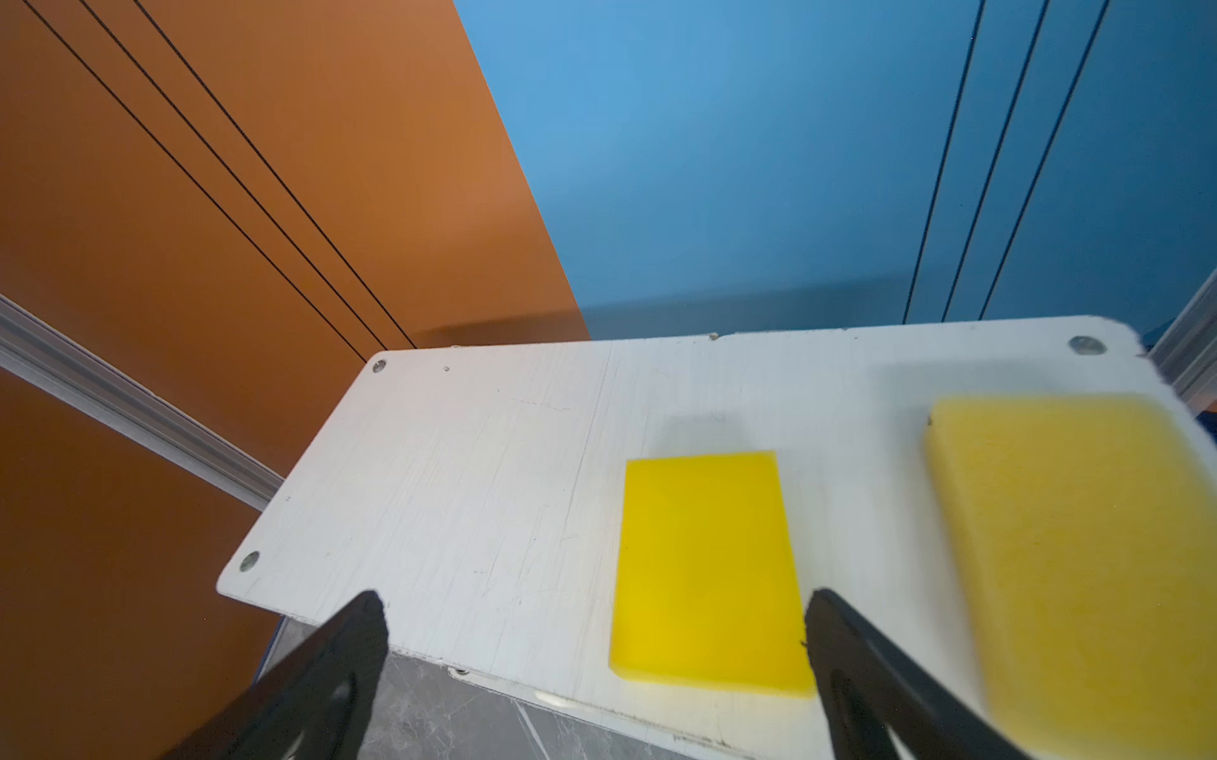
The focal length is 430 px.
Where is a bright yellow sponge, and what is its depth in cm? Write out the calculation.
Location: (708, 565)
Edge pixels: (618, 561), (796, 575)
Apparent size = √((796 - 618)² + (575 - 561)²) = 179 px
True size ≈ 7.0 cm
Distance = focal length × true size / apparent size = 430 × 7.0 / 179 = 16.8 cm
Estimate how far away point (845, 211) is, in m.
0.368
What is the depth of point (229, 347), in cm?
51.5
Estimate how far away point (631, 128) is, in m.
0.330
